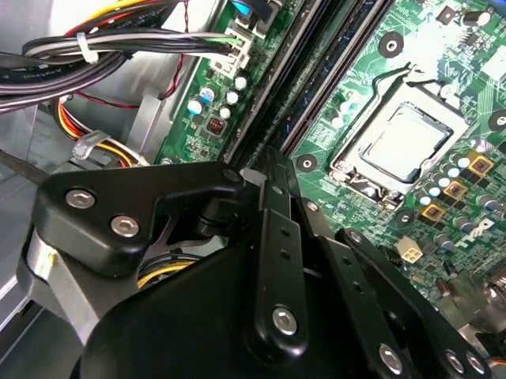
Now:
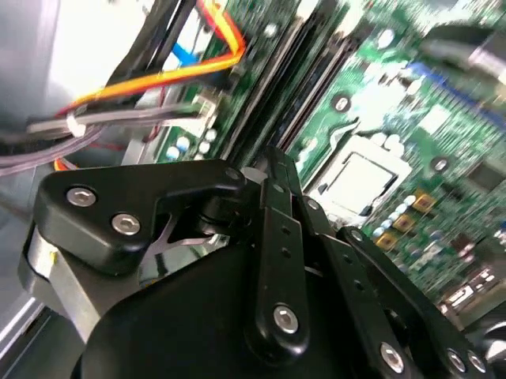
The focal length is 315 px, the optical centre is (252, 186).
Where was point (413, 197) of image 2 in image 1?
[466, 160]
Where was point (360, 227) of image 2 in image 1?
[403, 196]
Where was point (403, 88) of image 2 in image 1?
[466, 26]
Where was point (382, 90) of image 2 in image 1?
[440, 28]
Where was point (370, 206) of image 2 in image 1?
[418, 169]
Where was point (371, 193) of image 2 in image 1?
[420, 154]
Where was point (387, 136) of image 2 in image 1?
[441, 87]
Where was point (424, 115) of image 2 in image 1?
[487, 59]
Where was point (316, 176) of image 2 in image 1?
[357, 136]
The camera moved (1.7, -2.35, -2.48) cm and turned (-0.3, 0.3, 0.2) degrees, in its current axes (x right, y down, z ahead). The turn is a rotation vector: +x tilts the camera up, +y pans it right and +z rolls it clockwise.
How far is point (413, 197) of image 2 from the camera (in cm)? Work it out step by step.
Match in image 1: (466, 160)
Lens distortion: small
With the camera's turn undone = (466, 160) rotated by (0.3, -0.3, -0.2) degrees = (464, 158)
Parallax in x = 464 − 413 = 51 px
Pixels from centre = 464 − 252 = 212 px
Depth = (focal length × move right − pixels from centre × move ahead) / parallax = (315 × 1.7 − 212 × (-2.48)) / 51 = (535.5 − (-525.76)) / 51 = 1061.26 / 51 = 20.8 cm
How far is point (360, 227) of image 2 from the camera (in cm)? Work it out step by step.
Match in image 1: (403, 196)
Lens distortion: small
With the camera's turn undone = (403, 196) rotated by (0.3, -0.3, -0.2) degrees = (401, 194)
Parallax in x = 401 − 360 = 41 px
Pixels from centre = 401 − 252 = 149 px
Depth = (focal length × move right − pixels from centre × move ahead) / parallax = (315 × 1.7 − 149 × (-2.48)) / 41 = (535.5 − (-369.52)) / 41 = 905.02 / 41 = 22.1 cm
